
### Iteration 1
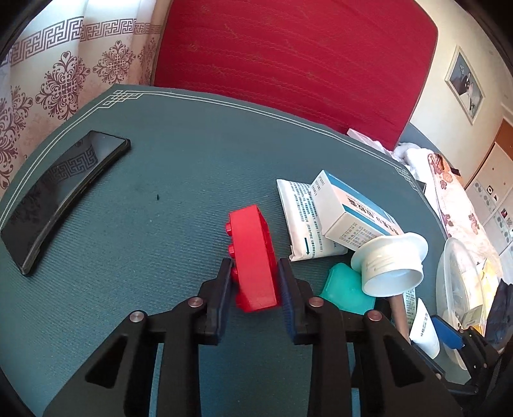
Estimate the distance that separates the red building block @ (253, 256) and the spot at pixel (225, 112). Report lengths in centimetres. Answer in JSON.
{"estimate_cm": 26.0}
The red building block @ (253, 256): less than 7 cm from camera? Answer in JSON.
{"estimate": false}
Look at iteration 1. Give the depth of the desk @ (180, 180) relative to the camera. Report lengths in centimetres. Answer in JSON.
{"estimate_cm": 16.7}

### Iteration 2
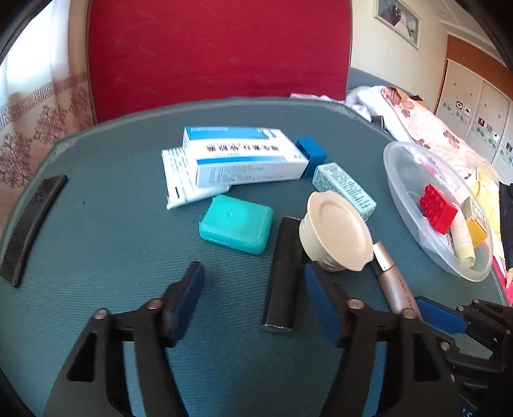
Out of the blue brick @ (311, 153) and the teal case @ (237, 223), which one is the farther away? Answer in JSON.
{"estimate": "blue brick"}
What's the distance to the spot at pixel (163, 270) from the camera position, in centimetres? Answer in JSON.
{"estimate_cm": 12.3}
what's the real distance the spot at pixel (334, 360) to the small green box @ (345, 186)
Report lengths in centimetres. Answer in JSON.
{"estimate_cm": 14.1}

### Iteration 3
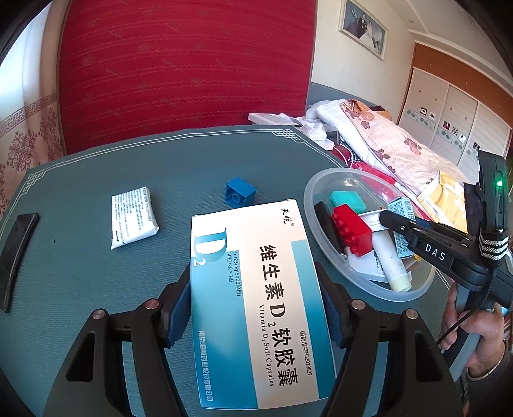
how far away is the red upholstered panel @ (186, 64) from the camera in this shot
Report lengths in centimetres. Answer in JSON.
{"estimate_cm": 79.8}

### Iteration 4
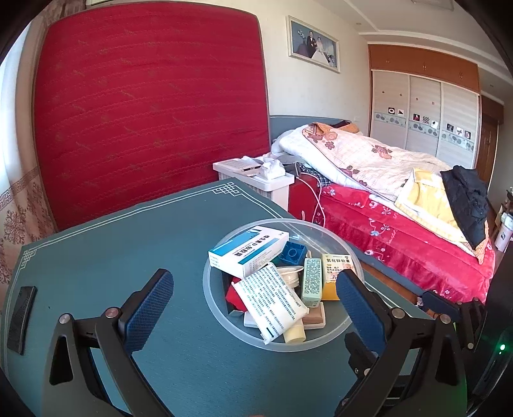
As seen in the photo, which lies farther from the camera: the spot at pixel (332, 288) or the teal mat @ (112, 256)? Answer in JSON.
{"estimate": "teal mat @ (112, 256)"}
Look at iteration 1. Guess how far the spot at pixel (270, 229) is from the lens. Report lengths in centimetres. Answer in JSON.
{"estimate_cm": 16.2}
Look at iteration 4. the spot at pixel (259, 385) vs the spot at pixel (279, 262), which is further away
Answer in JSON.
{"estimate": "spot at pixel (279, 262)"}
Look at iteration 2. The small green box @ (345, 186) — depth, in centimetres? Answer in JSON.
{"estimate_cm": 16.4}
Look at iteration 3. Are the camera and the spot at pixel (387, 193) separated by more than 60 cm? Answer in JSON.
{"estimate": false}
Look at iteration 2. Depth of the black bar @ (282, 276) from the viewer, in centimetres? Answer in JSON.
{"estimate_cm": 11.7}
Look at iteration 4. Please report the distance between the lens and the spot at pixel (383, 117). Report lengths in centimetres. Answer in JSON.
{"estimate_cm": 290.5}
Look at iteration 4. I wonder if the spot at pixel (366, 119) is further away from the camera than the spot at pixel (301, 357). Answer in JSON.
{"estimate": true}
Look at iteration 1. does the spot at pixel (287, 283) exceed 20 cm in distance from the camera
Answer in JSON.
{"estimate": false}
